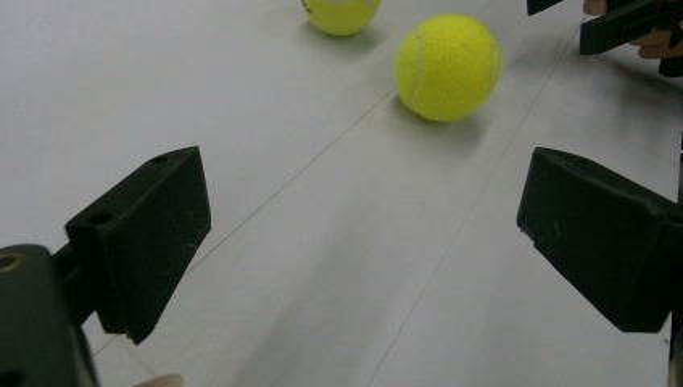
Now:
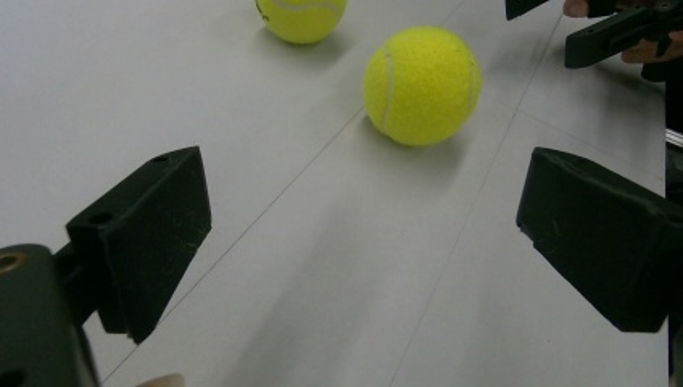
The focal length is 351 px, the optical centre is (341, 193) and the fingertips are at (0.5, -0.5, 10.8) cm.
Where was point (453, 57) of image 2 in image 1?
[476, 38]
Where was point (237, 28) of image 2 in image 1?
[282, 22]
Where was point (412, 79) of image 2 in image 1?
[439, 56]
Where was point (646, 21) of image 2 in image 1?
[657, 10]
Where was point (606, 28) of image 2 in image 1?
[619, 16]
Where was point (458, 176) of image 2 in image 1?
[478, 150]
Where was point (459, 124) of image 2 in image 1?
[481, 99]
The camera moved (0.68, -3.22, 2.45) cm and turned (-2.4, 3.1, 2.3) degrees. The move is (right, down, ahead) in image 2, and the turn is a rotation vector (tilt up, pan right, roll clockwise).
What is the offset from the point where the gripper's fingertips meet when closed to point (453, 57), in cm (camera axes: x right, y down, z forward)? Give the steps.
Same point in image 1: (476, 38)
Lens distortion: small
With the camera's turn undone = (476, 38) rotated by (2.4, -3.1, -2.3) degrees = (450, 18)
Disparity in y = 18 - 57 = -39 px
Pixels from centre = 18 - 193 = -175 px
Depth = (focal length · move down - pixels from centre · move ahead) / disparity = (351 · (-3.22) - (-175) · 2.45) / (-39) = (-1130.22 - (-428.75)) / (-39) = -701.47 / (-39) = 18.0 cm
Right of the camera = (x - centre x) · depth / focal length = (453 - 341) · 18.0 / 351 = 5.7 cm
Down from the camera = (y - centre y) · depth / focal length = (57 - 193) · 18.0 / 351 = -7.0 cm
Offset = (right, down, depth) - fingertips = (5.7, -7.0, 18.0) - (0.5, -0.5, 10.8) = (5.2, -6.5, 7.2) cm
Between the fingers? no
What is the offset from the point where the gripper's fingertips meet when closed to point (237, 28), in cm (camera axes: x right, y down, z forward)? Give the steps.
Same point in image 1: (282, 22)
Lens distortion: small
With the camera's turn undone = (282, 22) rotated by (2.4, -3.1, -2.3) degrees = (253, 4)
Disparity in y = 4 - 28 = -24 px
Pixels from centre = 4 - 193 = -189 px
Depth = (focal length · move down - pixels from centre · move ahead) / disparity = (351 · (-3.22) - (-189) · 2.45) / (-24) = (-1130.22 - (-463.05)) / (-24) = -667.17 / (-24) = 27.8 cm
Right of the camera = (x - centre x) · depth / focal length = (237 - 341) · 27.8 / 351 = -8.2 cm
Down from the camera = (y - centre y) · depth / focal length = (28 - 193) · 27.8 / 351 = -13.1 cm
Offset = (right, down, depth) - fingertips = (-8.2, -13.1, 27.8) - (0.5, -0.5, 10.8) = (-8.7, -12.6, 17.0) cm
Between the fingers? no
